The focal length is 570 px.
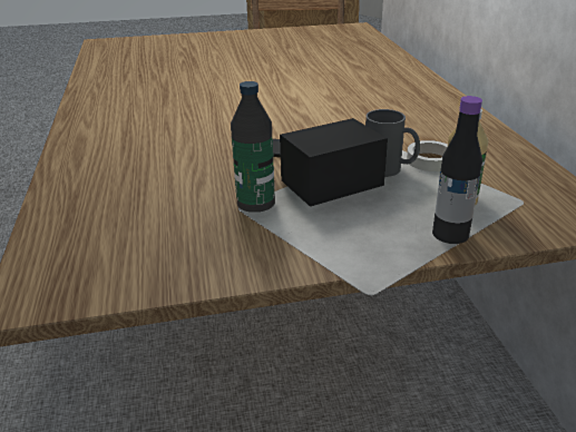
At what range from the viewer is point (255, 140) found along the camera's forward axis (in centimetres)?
94.3

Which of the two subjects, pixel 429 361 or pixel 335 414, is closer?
pixel 335 414

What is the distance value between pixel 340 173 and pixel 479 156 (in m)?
0.26

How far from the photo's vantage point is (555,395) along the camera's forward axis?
1.37 meters

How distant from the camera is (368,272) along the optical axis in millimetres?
856

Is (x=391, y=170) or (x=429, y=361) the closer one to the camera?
(x=391, y=170)

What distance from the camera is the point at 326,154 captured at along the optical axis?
98.8cm

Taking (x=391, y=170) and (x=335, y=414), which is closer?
(x=391, y=170)

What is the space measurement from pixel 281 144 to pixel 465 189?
0.36m

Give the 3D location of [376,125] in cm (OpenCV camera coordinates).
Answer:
(16.5, -17.0, 106.9)

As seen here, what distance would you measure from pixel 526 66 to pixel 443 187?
636 mm

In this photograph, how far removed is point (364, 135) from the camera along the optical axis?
3.442 feet

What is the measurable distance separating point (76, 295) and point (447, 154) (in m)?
0.58

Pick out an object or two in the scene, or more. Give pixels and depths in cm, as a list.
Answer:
- box (332, 160): 100.0 cm
- bottle (253, 151): 95.3 cm

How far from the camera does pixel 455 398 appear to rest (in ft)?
4.70

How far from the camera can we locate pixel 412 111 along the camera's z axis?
141.2 centimetres

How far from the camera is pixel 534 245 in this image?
908 mm

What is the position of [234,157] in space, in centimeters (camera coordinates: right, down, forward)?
(-9.0, -9.9, 97.8)
